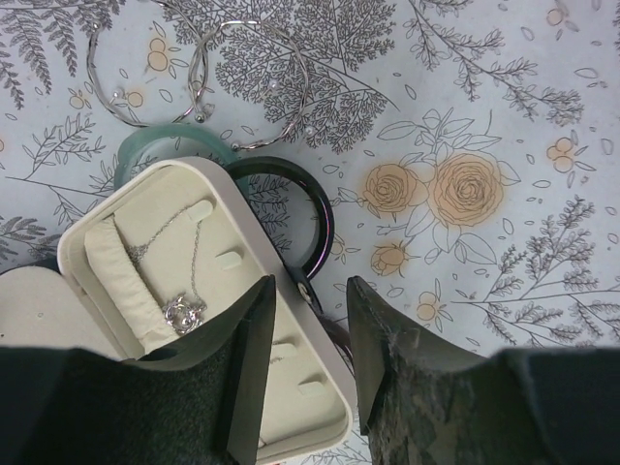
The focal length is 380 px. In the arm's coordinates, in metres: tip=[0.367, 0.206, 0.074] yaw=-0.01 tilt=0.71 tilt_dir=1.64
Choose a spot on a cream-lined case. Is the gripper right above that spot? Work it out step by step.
Cream-lined case: pixel (311, 387)
Going straight down, the gripper lands at: (321, 252)
Gap right in the image ≈ -0.003 m
Gap up in the image ≈ -0.063 m
Image right, in the arm's axes = (cos(yaw), sin(yaw)) = (cos(-0.01), sin(-0.01)) = (1.000, -0.010)
Image up, in the arm's axes = (-sin(yaw), cos(yaw)) = (0.010, 1.000)
Move = gap right × image right + gap up × image up = -0.003 × (1.000, -0.010) + (-0.063) × (0.010, 1.000) = (-0.004, -0.063) m
Target = tip + move = (0.367, 0.206) + (-0.004, -0.063) = (0.363, 0.143) m
Distance to move = √((-0.004)² + (-0.063)²) = 0.063 m
Lined up (within 0.02 m)? 0.063 ≥ 0.02, so no
